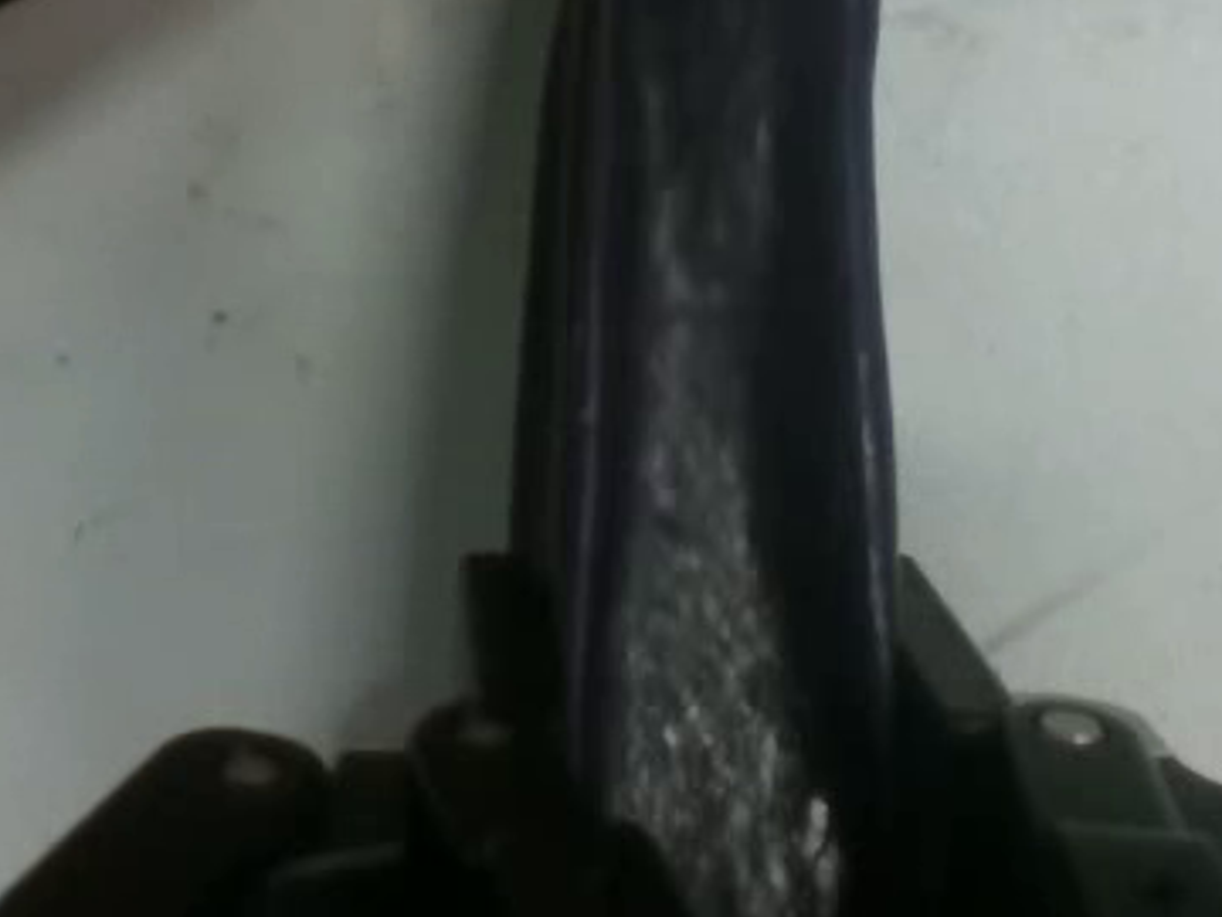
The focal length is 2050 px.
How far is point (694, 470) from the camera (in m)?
0.163
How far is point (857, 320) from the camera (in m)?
0.169
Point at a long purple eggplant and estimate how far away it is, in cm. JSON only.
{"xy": [707, 426], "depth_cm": 16.4}
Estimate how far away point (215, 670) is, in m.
0.227
